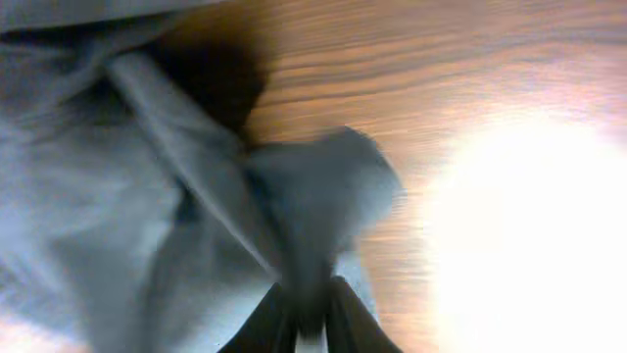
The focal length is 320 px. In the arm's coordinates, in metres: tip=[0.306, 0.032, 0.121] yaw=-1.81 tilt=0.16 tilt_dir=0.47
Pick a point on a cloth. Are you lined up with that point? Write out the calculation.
Cloth: pixel (160, 222)
Spot straight below the gripper: (331, 172)
Error right in the picture ~ -0.128 m
Error up in the picture ~ -0.045 m
Picture right, in the arm's axes = (cos(yaw), sin(yaw)) = (cos(-1.81), sin(-1.81)) = (-0.237, -0.972)
Picture up, in the arm's axes = (-sin(yaw), cos(yaw)) = (0.972, -0.237)
Move = error right * picture right + error up * picture up = -0.128 * (-0.237, -0.972) + (-0.045) * (0.972, -0.237) = (-0.013, 0.135) m
Target = tip + move = (0.306, 0.032) + (-0.013, 0.135) = (0.293, 0.167) m
Length of the move = sqrt((-0.013)**2 + 0.135**2) = 0.136 m
Lined up (within 0.02 m)? 0.136 >= 0.02, so no
